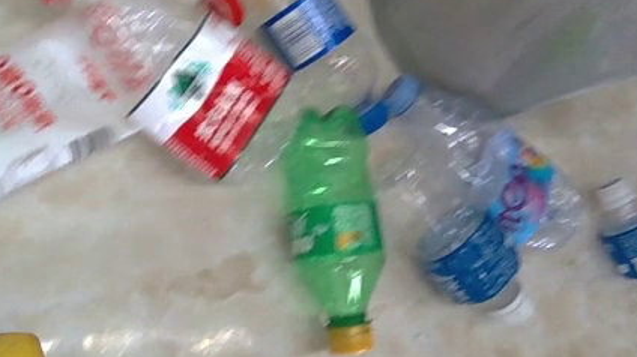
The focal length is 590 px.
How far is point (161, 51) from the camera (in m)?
0.333
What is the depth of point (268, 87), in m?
0.366
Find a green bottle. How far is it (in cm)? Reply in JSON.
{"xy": [335, 230], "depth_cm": 36.7}
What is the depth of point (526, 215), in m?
0.469
